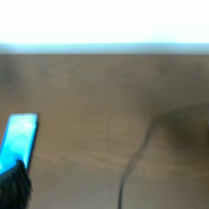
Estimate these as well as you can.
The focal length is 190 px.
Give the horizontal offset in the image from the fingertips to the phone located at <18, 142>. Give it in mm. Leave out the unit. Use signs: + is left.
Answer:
219
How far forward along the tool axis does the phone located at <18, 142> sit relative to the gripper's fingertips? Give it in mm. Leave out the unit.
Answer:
273
